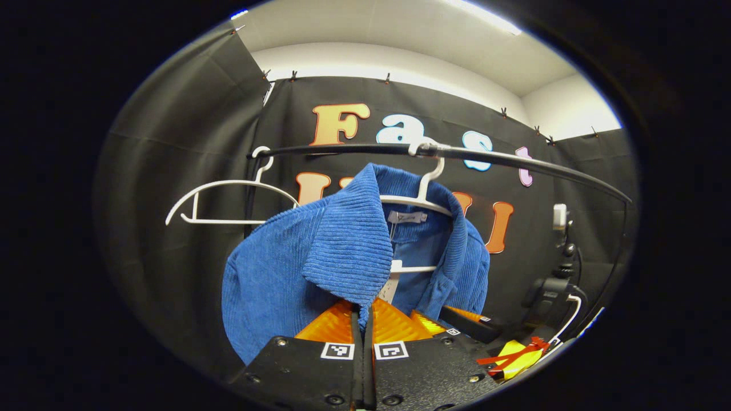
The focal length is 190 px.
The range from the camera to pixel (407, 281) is 8.8 in.
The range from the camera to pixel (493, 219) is 28.4 in.
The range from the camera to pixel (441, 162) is 8.7 in.
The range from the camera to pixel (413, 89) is 30.2 in.
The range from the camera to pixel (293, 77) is 30.7 in.
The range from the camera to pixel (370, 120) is 29.7 in.
